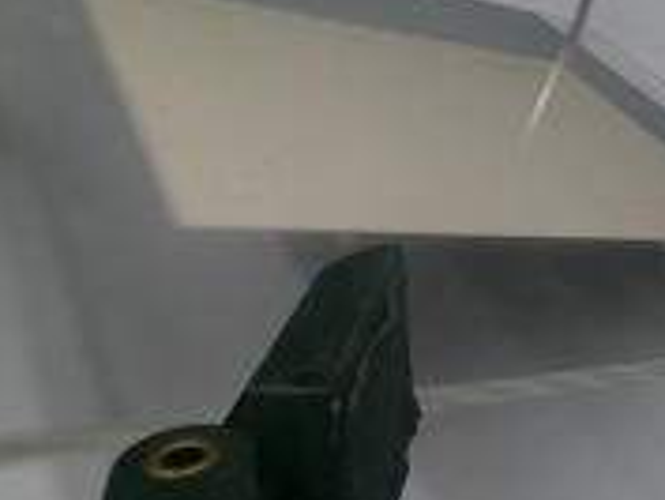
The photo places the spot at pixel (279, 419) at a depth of 7.3 cm.
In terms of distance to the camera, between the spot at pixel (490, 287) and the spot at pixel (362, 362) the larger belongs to the spot at pixel (490, 287).
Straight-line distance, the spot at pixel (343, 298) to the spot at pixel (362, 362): 1.2 cm.
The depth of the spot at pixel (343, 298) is 8.9 cm.
